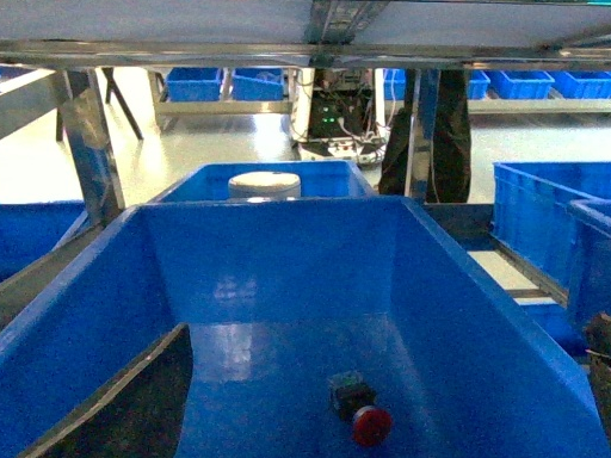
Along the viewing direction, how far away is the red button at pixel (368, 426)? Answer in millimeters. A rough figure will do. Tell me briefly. Roughly 421 mm.
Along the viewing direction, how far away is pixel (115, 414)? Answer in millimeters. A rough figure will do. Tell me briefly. Roughly 76 mm.
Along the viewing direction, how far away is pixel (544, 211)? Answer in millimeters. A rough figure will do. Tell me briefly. Roughly 813 mm.
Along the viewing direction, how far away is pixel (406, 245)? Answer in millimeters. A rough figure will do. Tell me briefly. Roughly 577 mm.
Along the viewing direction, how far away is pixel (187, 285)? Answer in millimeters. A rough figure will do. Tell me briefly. Roughly 636 mm.
